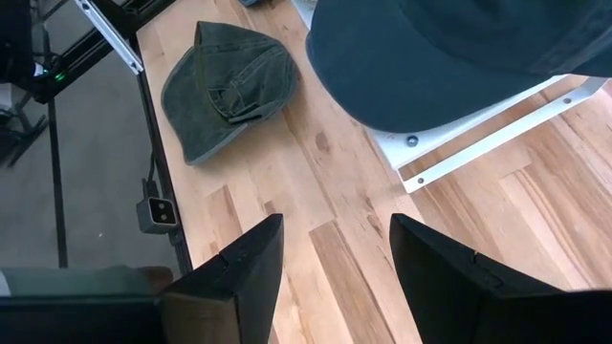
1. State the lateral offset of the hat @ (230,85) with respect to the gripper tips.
Left: 137 millimeters.
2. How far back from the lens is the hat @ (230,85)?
480 millimeters.
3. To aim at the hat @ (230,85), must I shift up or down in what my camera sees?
Up.
